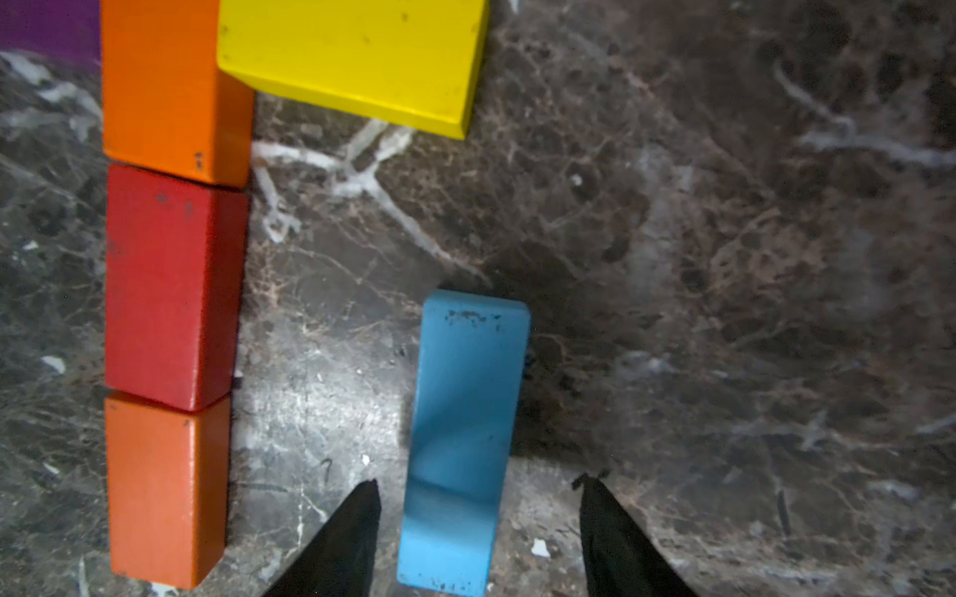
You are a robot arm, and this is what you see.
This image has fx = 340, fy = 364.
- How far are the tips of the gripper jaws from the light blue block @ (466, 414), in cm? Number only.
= 2.3
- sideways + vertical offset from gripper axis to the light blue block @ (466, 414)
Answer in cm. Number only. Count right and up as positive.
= (-0.3, 2.1)
